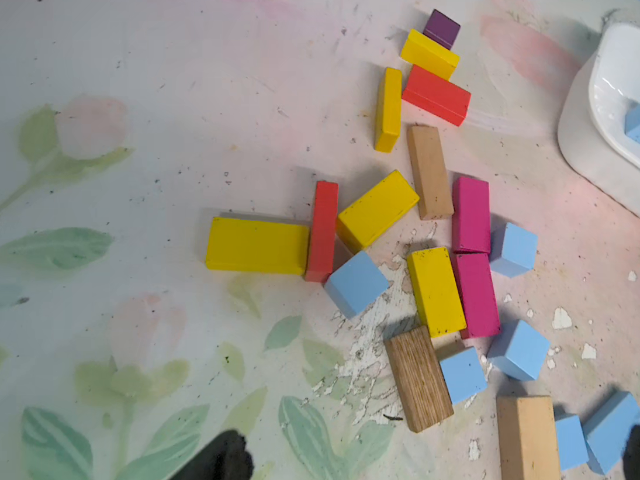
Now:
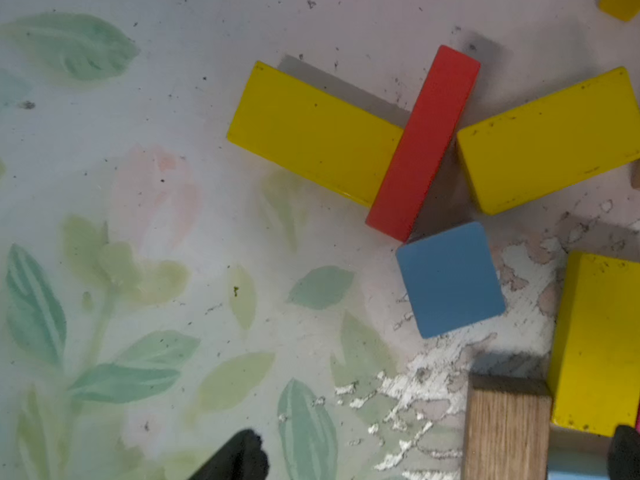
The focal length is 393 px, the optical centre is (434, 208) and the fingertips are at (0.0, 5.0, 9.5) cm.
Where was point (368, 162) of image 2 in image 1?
[292, 250]
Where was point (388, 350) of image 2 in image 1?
[335, 349]
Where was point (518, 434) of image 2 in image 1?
[418, 350]
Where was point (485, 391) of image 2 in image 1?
[395, 337]
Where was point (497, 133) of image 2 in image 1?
[356, 209]
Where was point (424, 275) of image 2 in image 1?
[346, 285]
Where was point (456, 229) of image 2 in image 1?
[354, 257]
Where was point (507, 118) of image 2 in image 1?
[359, 202]
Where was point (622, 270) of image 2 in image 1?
[431, 252]
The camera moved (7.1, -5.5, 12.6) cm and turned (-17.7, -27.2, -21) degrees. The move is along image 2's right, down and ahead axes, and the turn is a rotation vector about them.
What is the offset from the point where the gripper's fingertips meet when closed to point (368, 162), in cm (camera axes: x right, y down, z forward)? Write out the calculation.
Match in image 1: (292, 250)
Lens distortion: small
Corrected for the turn = (292, 250) rotated by (17.7, 27.2, 21) degrees = (498, 110)
Shift in x = 498 - 368 = 130 px
Pixels from centre = 498 - 434 = 64 px
Depth = (focal length * move right - pixels from centre * move ahead) / shift = (393 * 7.1 - 64 * 12.6) / 130 = (2790.3 - 806.4) / 130 = 1983.9 / 130 = 15.3 cm
Right of the camera = (x - centre x) * depth / focal length = (368 - 434) * 15.3 / 393 = -2.6 cm
Down from the camera = (y - centre y) * depth / focal length = (162 - 208) * 15.3 / 393 = -1.8 cm
Offset = (right, down, depth) - fingertips = (-2.6, -1.8, 15.3) - (0.0, 5.0, 9.5) = (-2.6, -6.8, 5.8) cm
Would the fingertips close on that exact spot? no
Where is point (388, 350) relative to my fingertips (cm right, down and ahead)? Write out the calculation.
Match in image 1: (335, 349)
Lens distortion: small
Corrected for the turn = (335, 349) rotated by (17.7, 27.2, 21) degrees = (503, 213)
Shift in y = 213 - 350 = -137 px
Pixels from centre = 213 - 208 = 5 px
Depth = (focal length * move down - pixels from centre * move ahead) / shift = (393 * (-5.5) - 5 * 12.6) / (-137) = (-2161.5 - 63) / (-137) = -2224.5 / (-137) = 16.2 cm
Right of the camera ~ -1.8 cm
Down from the camera ~ 5.4 cm
Offset = (right, down, depth) - fingertips = (-1.8, 5.4, 16.2) - (0.0, 5.0, 9.5) = (-1.8, 0.4, 6.7) cm
Would the fingertips close on that exact spot? no
